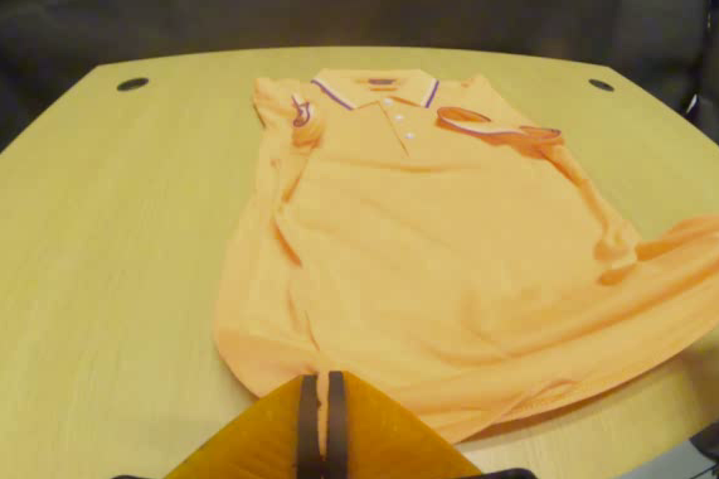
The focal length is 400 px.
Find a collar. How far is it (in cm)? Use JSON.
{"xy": [355, 86], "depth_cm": 55.0}
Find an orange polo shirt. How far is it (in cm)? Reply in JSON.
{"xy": [440, 269], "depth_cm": 28.4}
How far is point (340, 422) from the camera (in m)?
0.104
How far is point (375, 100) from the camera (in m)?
0.514
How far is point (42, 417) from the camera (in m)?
0.177
